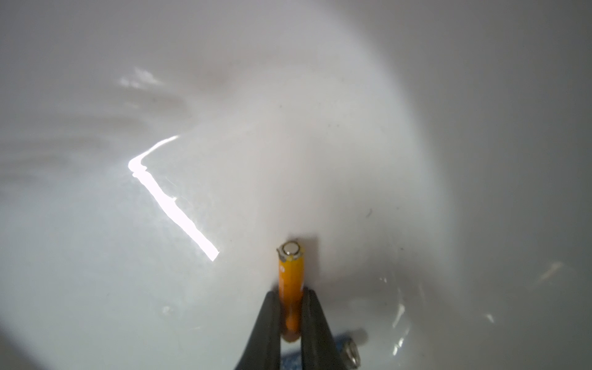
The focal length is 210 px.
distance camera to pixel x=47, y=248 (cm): 8
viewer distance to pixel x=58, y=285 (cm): 9
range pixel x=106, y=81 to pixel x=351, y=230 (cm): 10
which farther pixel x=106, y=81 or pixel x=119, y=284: pixel x=119, y=284
